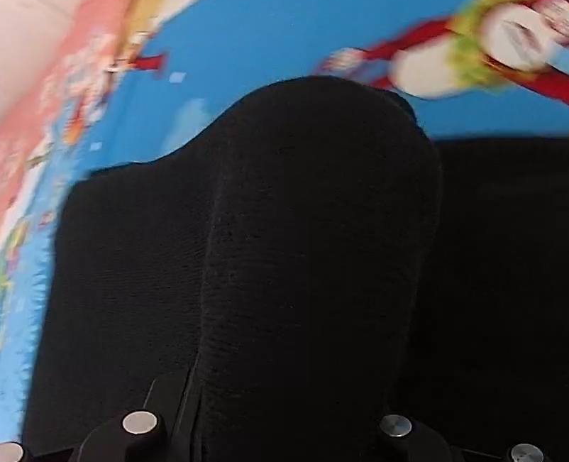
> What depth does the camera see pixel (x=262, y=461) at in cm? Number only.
7.1
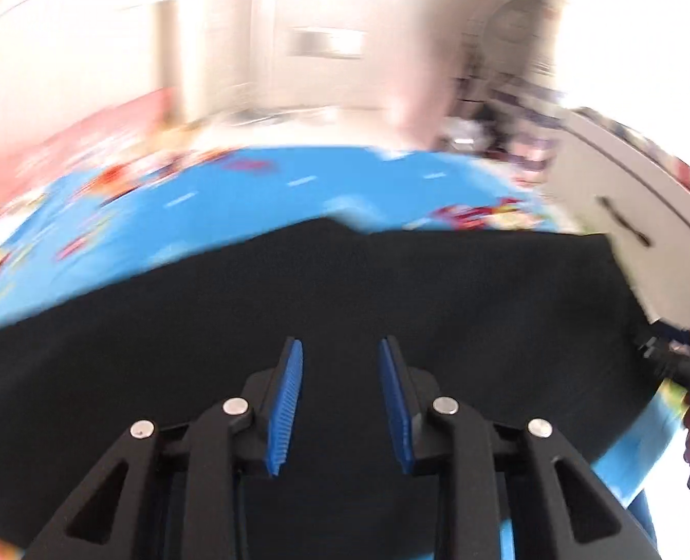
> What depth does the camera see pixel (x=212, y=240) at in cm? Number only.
31.1
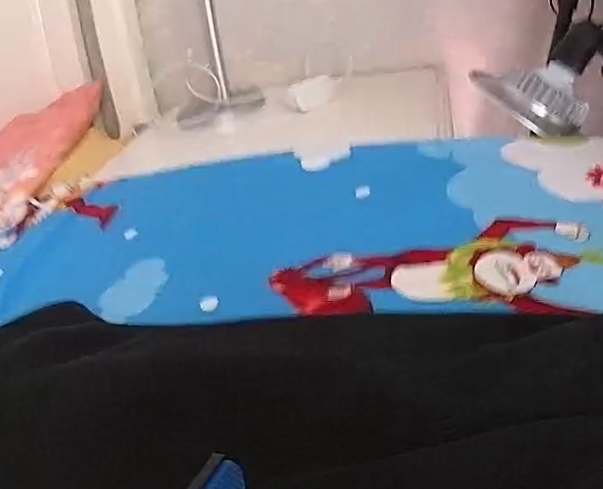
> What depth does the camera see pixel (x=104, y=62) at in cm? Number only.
89.6
